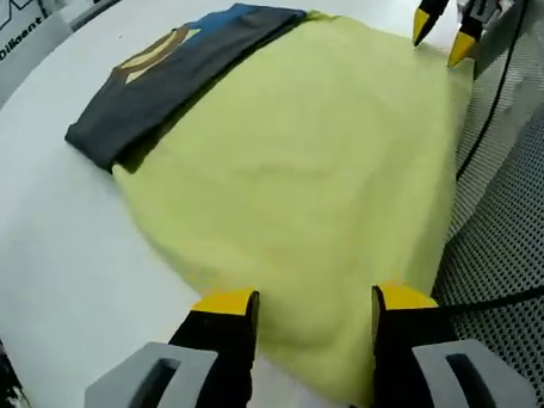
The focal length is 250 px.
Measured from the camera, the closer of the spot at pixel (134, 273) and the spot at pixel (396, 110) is the spot at pixel (134, 273).
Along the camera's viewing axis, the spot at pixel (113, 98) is 244 millimetres out.
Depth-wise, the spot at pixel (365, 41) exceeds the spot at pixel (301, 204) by 84 millimetres.
